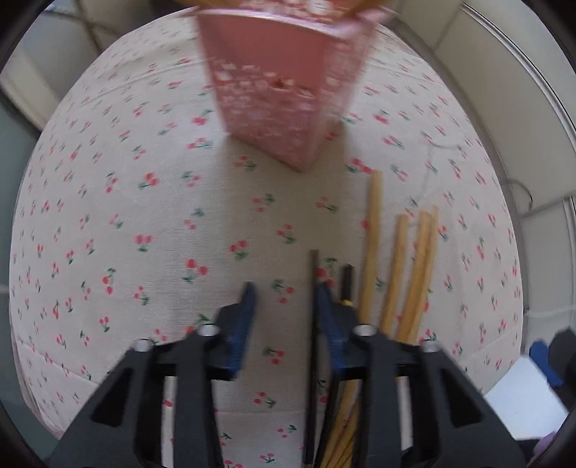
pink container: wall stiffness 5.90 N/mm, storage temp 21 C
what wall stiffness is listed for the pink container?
The listed wall stiffness is 5.90 N/mm.
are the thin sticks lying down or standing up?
lying down
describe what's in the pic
Several thin dark and tan sticks lie on a white surface with a small reddish print, near a pink container, with black gripper fingers at the bottom.
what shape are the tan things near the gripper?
long, thin and straight
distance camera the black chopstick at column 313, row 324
~12.3 cm.
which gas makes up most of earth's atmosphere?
nitrogen
